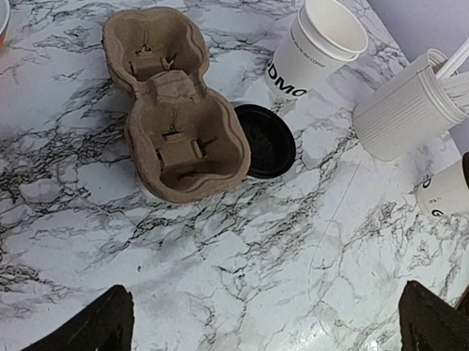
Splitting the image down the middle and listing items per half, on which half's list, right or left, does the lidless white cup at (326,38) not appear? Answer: left
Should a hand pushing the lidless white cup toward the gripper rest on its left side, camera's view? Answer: no
